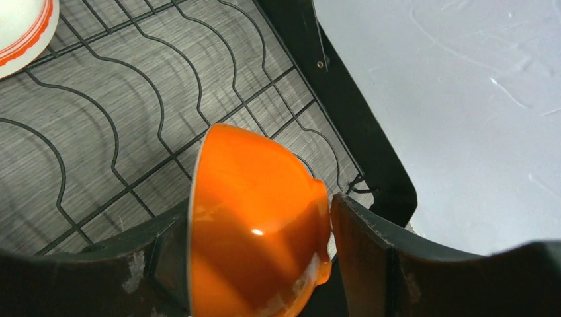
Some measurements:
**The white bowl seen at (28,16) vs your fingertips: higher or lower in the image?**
higher

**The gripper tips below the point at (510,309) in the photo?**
no

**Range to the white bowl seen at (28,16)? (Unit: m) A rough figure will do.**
0.15 m

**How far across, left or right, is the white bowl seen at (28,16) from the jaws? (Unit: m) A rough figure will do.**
left: 0.12 m

